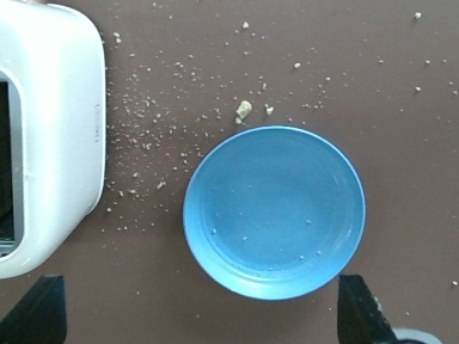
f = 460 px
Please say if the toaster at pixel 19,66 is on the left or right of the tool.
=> left
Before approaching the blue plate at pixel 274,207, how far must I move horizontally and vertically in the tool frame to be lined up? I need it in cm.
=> 5.7 to the right / 7.7 down
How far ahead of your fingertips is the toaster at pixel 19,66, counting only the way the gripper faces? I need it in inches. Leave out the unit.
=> 7.0
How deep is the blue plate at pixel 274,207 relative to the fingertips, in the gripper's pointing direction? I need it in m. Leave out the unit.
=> 0.349
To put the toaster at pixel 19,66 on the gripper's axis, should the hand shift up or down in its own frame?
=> up
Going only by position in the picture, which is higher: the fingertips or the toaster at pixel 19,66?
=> the toaster at pixel 19,66
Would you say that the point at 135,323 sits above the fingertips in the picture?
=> no
